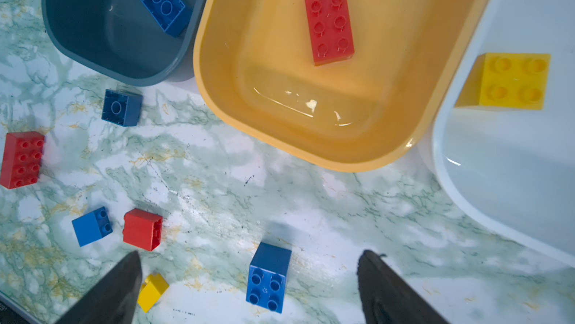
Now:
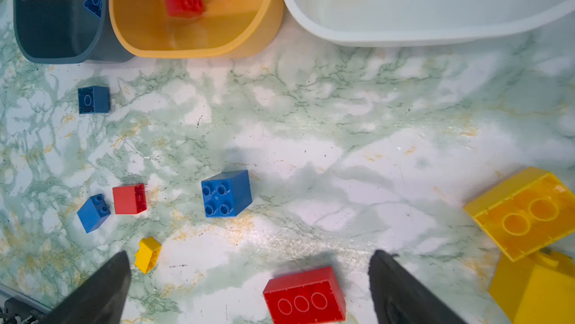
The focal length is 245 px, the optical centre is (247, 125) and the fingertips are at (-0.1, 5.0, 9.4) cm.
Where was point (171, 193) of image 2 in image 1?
[195, 239]
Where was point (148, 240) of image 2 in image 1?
[156, 278]
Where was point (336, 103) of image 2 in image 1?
[409, 226]
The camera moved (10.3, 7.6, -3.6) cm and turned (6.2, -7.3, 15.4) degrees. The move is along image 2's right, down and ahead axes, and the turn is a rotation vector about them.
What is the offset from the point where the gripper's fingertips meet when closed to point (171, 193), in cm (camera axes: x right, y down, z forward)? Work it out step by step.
Same point in image 1: (195, 239)
Lens distortion: small
Without the rotation = (195, 239) rotated by (-6.2, 7.3, -15.4) degrees = (262, 278)
Disparity in x = 262 - 171 = 91 px
Pixels from centre = 262 - 247 = 15 px
Depth = (focal length × move right - pixels from centre × move ahead) / disparity = (245 × 10.3 - 15 × (-3.6)) / 91 = (2523.5 - (-54)) / 91 = 2577.5 / 91 = 28.3 cm
Right of the camera ≈ -8.8 cm
Down from the camera ≈ 7.3 cm
Offset = (right, down, depth) - fingertips = (-8.8, 7.3, 28.3) - (-0.1, 5.0, 9.4) = (-8.7, 2.3, 18.9) cm
Would closing now pinch that exact spot? no
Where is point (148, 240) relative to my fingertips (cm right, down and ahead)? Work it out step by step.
Same point in image 1: (156, 278)
Lens distortion: small
Without the rotation = (156, 278) rotated by (-6.2, 7.3, -15.4) degrees = (233, 328)
Disparity in y = 328 - 240 = 88 px
Pixels from centre = 328 - 125 = 203 px
Depth = (focal length × move down - pixels from centre × move ahead) / disparity = (245 × 7.6 - 203 × (-3.6)) / 88 = (1862 - (-730.8)) / 88 = 2592.8 / 88 = 29.5 cm
Right of the camera ≈ -12.0 cm
Down from the camera ≈ 12.9 cm
Offset = (right, down, depth) - fingertips = (-12.0, 12.9, 29.5) - (-0.1, 5.0, 9.4) = (-11.9, 7.9, 20.1) cm
Would closing now pinch that exact spot? no
